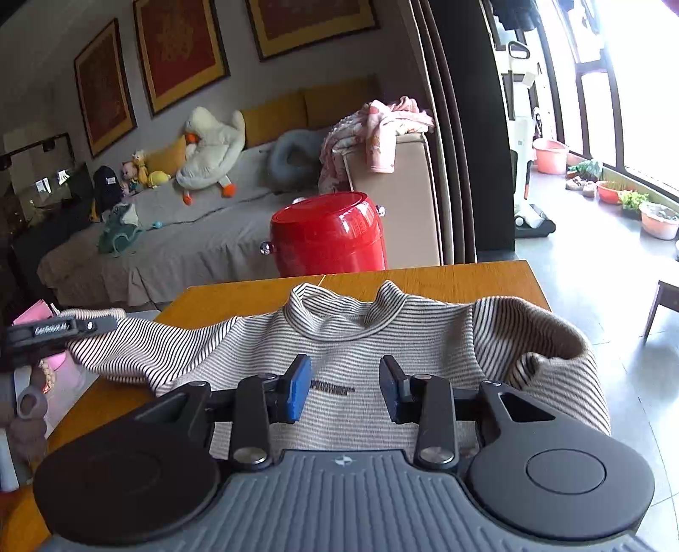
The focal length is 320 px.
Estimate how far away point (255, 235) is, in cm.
106.2
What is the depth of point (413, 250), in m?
0.94
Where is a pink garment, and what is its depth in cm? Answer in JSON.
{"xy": [382, 123], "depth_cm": 76.6}
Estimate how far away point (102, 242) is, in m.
1.68
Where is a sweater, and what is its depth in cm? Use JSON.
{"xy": [361, 340], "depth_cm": 27.8}
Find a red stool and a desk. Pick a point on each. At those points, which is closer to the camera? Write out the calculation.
Red stool: at (327, 234), depth: about 63.3 cm
Desk: at (446, 276), depth: about 36.4 cm
Depths: 36.4 < 63.3
Answer: desk
